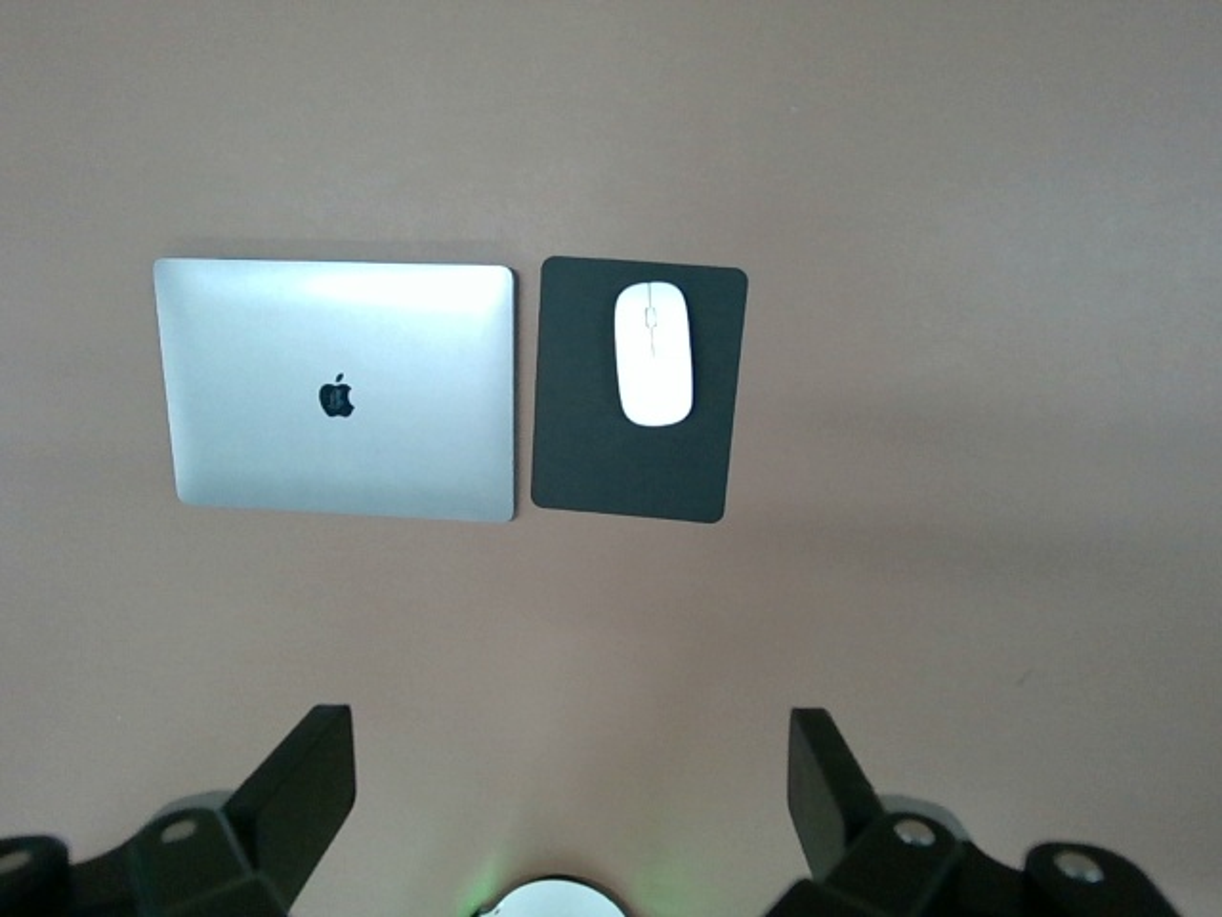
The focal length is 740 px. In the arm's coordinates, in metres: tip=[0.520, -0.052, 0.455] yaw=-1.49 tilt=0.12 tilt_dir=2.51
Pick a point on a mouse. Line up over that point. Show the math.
Mouse: pixel (652, 310)
Spot straight below the gripper: (649, 440)
Gap right in the image ≈ 0.006 m
Gap up in the image ≈ 0.106 m
Image right, in the arm's axes = (cos(yaw), sin(yaw)) = (cos(-1.49), sin(-1.49)) = (0.081, -0.997)
Image up, in the arm's axes = (-sin(yaw), cos(yaw)) = (0.997, 0.081)
Move = gap right * image right + gap up * image up = 0.006 * (0.081, -0.997) + 0.106 * (0.997, 0.081) = (0.106, 0.003) m
New position = tip + move = (0.520, -0.052) + (0.106, 0.003) = (0.626, -0.049) m
Distance to move = sqrt(0.106^2 + 0.003^2) = 0.106 m
Lined up before the move (within 0.02 m)? 0.106 >= 0.02, so no
